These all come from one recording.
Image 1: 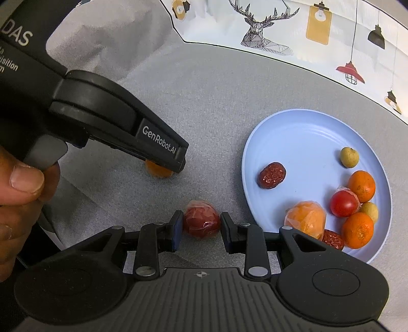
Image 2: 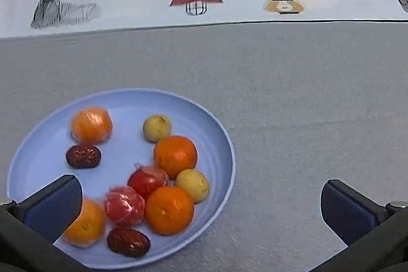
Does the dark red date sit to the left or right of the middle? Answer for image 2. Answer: left
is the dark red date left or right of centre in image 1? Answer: right
